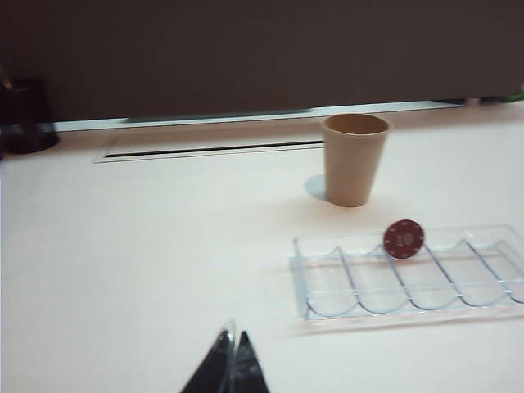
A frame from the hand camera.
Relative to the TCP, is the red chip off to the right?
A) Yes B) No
A)
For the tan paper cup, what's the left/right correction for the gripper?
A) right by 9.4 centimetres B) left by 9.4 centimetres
A)
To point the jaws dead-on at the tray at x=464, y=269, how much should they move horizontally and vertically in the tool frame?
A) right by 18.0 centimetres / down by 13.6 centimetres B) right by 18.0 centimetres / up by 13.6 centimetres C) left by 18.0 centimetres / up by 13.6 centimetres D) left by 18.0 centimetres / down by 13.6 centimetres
A)
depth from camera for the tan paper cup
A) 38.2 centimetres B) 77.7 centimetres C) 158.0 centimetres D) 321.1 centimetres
A)
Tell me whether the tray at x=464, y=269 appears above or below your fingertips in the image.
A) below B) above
B)
